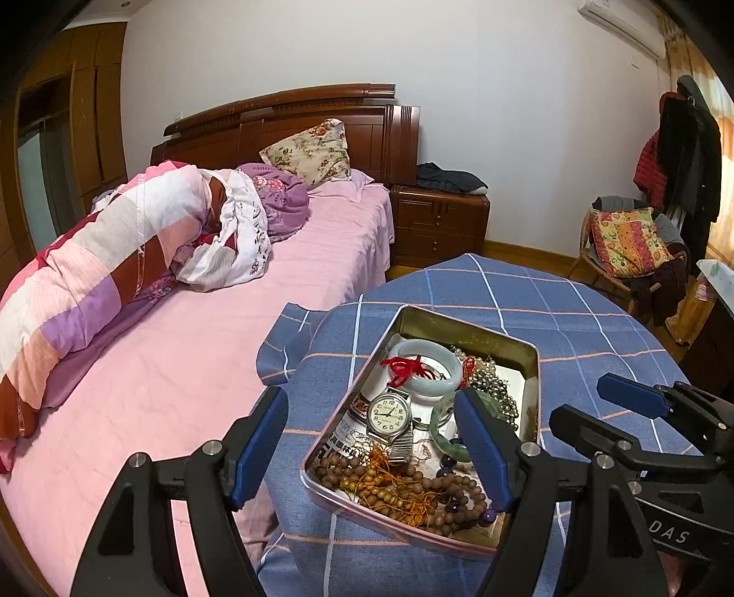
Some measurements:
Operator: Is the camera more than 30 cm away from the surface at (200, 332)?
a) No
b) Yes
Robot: b
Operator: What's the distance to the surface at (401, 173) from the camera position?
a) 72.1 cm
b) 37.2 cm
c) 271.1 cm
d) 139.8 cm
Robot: d
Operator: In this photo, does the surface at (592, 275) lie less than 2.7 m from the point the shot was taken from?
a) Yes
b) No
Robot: a
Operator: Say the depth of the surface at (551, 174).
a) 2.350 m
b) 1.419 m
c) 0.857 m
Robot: b
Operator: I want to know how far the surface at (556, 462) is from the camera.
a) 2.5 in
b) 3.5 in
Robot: a
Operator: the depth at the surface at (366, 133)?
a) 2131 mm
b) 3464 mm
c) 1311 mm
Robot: c
